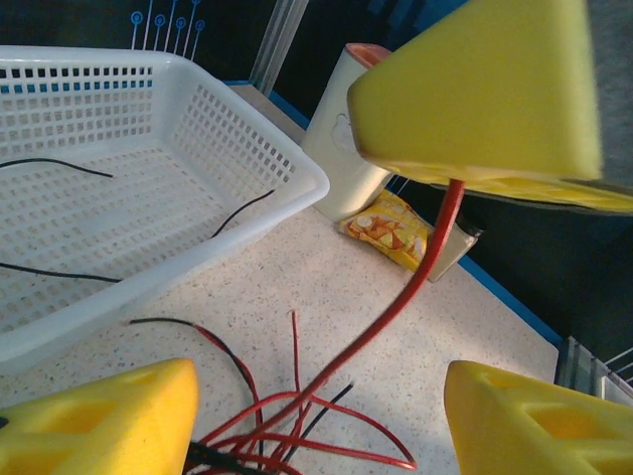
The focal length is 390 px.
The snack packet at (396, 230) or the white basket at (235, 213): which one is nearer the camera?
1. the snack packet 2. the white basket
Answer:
2
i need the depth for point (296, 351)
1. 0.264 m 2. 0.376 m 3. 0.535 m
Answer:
2
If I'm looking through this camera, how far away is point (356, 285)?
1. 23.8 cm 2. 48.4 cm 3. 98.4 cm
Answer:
2
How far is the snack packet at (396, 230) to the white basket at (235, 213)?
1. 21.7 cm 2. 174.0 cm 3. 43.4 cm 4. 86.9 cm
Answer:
1
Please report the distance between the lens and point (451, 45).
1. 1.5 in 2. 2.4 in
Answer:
2
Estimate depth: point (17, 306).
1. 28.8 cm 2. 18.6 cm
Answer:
1
